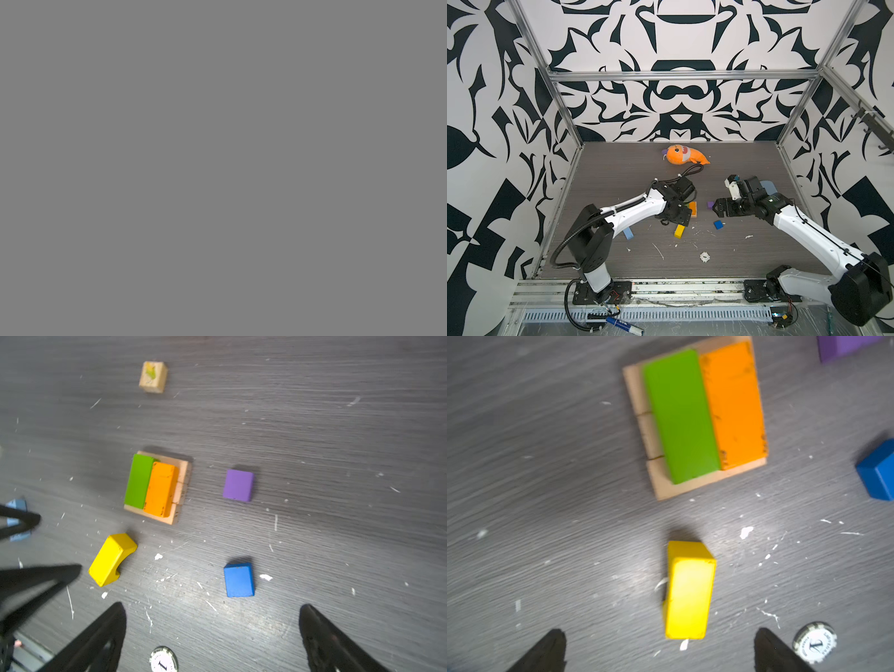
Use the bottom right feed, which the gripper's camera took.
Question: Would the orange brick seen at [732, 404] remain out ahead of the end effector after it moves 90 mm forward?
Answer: No

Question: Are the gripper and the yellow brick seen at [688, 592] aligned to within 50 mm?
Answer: Yes

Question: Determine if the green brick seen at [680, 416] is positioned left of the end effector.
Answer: No

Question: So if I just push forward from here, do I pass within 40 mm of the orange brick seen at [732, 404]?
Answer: No

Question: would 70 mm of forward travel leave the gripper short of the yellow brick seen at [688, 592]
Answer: No

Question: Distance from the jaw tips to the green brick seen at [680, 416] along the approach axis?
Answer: 67 mm

